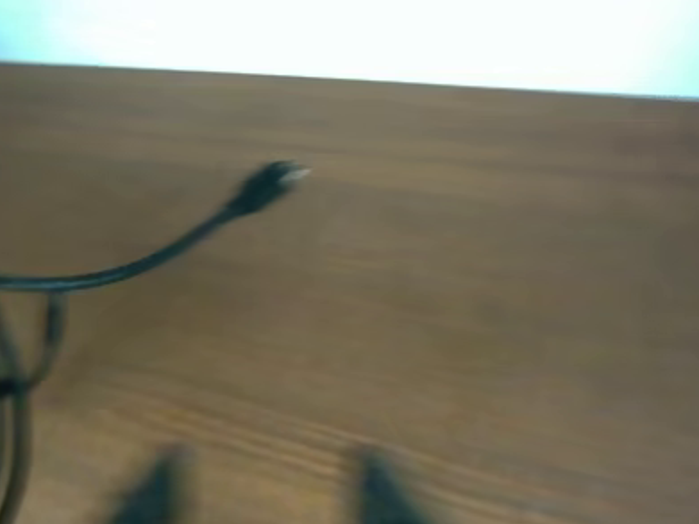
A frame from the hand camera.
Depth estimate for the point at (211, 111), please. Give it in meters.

About 0.638 m

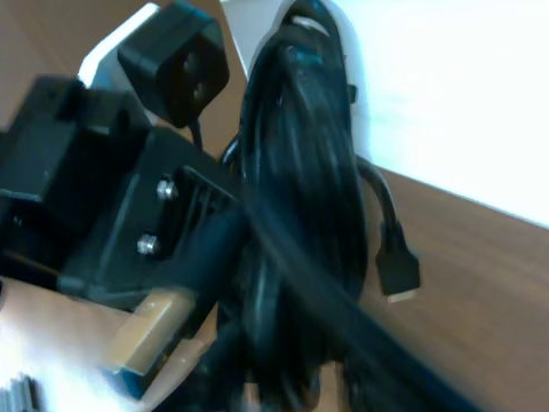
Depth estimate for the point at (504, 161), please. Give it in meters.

About 0.563 m

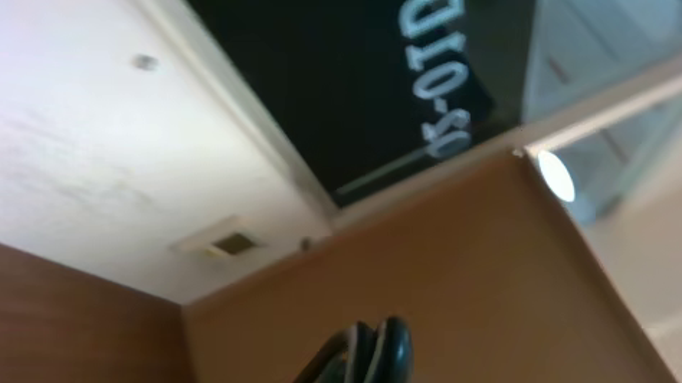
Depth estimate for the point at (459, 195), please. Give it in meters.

About 0.957 m

